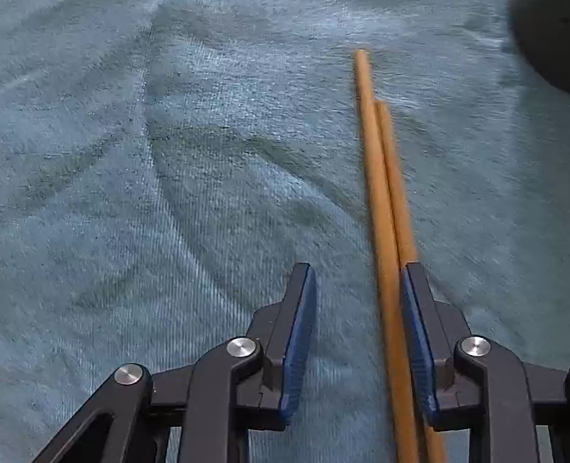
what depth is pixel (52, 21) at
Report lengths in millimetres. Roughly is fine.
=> 146mm
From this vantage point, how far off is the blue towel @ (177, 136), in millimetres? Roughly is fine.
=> 139mm
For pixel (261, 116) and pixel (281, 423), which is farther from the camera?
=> pixel (261, 116)
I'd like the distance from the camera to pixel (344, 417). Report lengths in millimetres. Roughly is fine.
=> 127mm
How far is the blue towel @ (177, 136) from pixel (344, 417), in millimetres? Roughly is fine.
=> 120mm
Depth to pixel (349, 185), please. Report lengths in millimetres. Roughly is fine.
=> 136mm
